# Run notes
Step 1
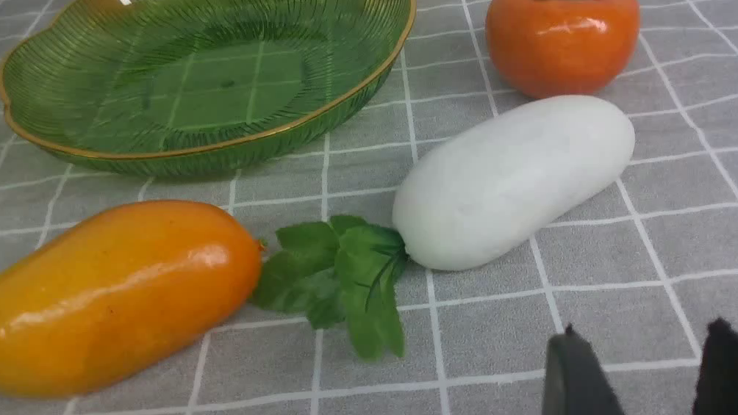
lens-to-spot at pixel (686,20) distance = 41.3 cm.
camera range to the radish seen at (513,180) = 26.5 cm.
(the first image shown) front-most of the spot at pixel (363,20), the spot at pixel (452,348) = The spot at pixel (452,348).
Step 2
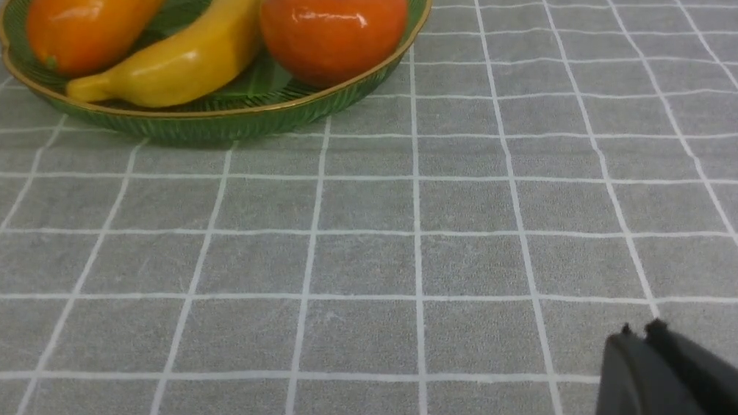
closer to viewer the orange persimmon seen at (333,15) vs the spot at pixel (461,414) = The spot at pixel (461,414).
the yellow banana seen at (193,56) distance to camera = 36.5 cm.
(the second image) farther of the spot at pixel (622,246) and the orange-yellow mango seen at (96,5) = The orange-yellow mango seen at (96,5).
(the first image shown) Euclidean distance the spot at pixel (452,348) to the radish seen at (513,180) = 7.1 cm.
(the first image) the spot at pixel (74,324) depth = 24.2 cm.
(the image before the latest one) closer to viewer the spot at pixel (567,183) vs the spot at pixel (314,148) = The spot at pixel (567,183).
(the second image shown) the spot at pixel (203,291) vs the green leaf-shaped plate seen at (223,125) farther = The green leaf-shaped plate seen at (223,125).
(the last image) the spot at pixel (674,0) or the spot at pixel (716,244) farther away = The spot at pixel (674,0).
